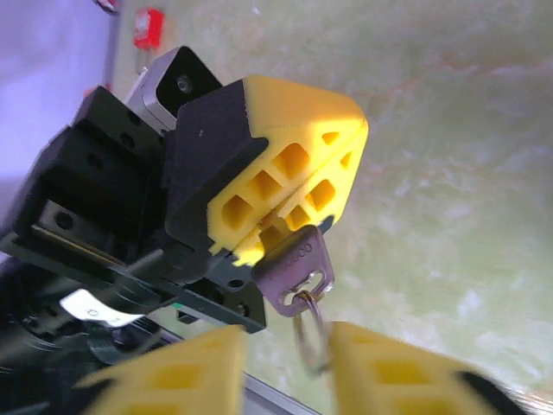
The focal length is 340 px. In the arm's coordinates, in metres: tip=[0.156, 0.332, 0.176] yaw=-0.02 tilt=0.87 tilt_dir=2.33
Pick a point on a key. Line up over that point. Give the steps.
Key: pixel (294, 264)
Going straight down, the gripper lands at: (445, 288)
Gap right in the image ~ 0.004 m
Gap up in the image ~ 0.021 m
Image right, in the arm's axes = (cos(yaw), sin(yaw)) = (cos(-0.02), sin(-0.02)) = (1.000, -0.020)
Image up, in the arm's axes = (-sin(yaw), cos(yaw)) = (0.020, 1.000)
Move = gap right * image right + gap up * image up = 0.004 * (1.000, -0.020) + 0.021 * (0.020, 1.000) = (0.004, 0.021) m
Target = tip + move = (0.156, 0.332) + (0.004, 0.021) = (0.160, 0.353) m
Distance to move = sqrt(0.004**2 + 0.021**2) = 0.021 m
Lined up already (within 0.02 m)? 0.021 >= 0.02, so no
